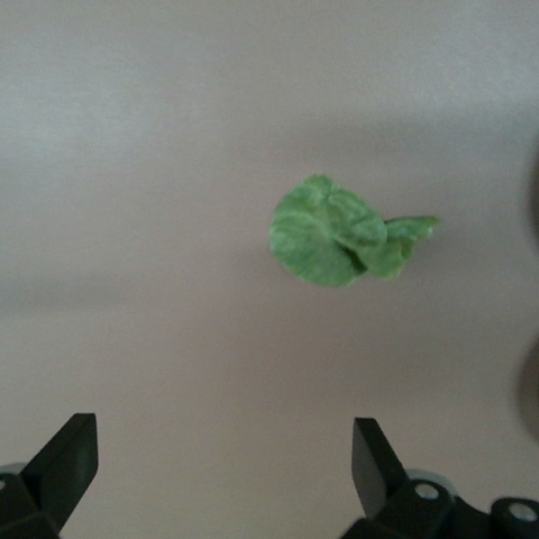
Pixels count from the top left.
Prompt: The lettuce @ <320, 236> within 50 cm of the fingers' ends? Return a boolean.
Response: true

